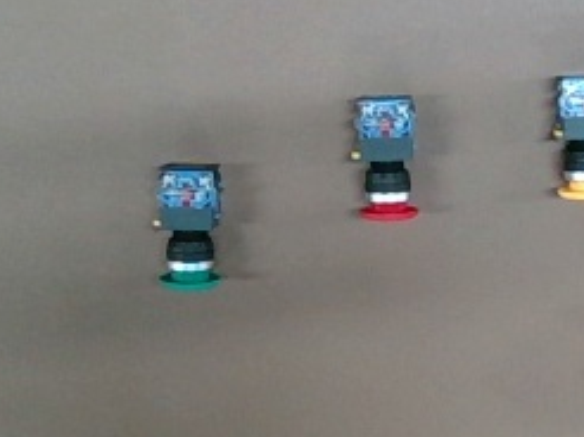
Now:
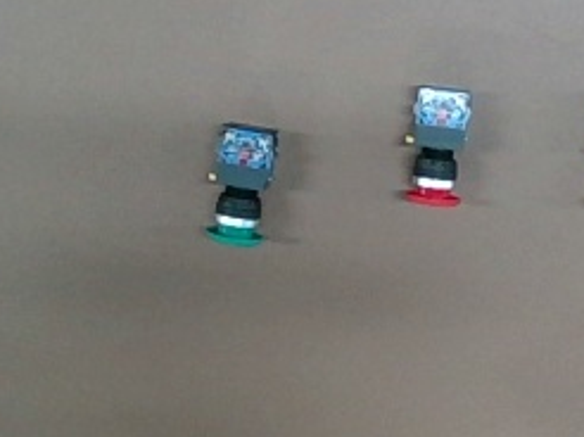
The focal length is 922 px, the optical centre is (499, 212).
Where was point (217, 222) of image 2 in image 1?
[170, 269]
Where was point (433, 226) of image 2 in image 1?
[394, 240]
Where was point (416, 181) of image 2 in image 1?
[369, 197]
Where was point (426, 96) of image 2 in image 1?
[366, 108]
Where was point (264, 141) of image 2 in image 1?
[205, 178]
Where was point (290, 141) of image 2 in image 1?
[234, 173]
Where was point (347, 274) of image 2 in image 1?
[314, 301]
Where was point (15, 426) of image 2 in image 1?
out of view
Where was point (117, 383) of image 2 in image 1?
out of view
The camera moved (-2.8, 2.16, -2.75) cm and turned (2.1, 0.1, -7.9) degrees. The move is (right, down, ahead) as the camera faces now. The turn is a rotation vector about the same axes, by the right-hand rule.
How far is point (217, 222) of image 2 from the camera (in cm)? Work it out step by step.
Same point in image 1: (170, 269)
Lens distortion: small
Corrected for the turn = (170, 269) rotated by (-2.1, -0.1, 7.9) degrees = (160, 257)
Parallax in x = 160 - 217 = -57 px
Pixels from centre = 160 - 499 = -339 px
Depth = (focal length * move right - pixels from centre * move ahead) / parallax = (922 * (-2.8) - (-339) * (-2.75)) / (-57) = (-2581.6 - 932.25) / (-57) = -3513.85 / (-57) = 61.6 cm
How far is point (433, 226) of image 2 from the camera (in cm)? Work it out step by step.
Same point in image 1: (394, 240)
Lens distortion: small
Corrected for the turn = (394, 240) rotated by (-2.1, -0.1, 7.9) degrees = (387, 259)
Parallax in x = 387 - 433 = -46 px
Pixels from centre = 387 - 499 = -112 px
Depth = (focal length * move right - pixels from centre * move ahead) / parallax = (922 * (-2.8) - (-112) * (-2.75)) / (-46) = (-2581.6 - 308) / (-46) = -2889.6 / (-46) = 62.8 cm
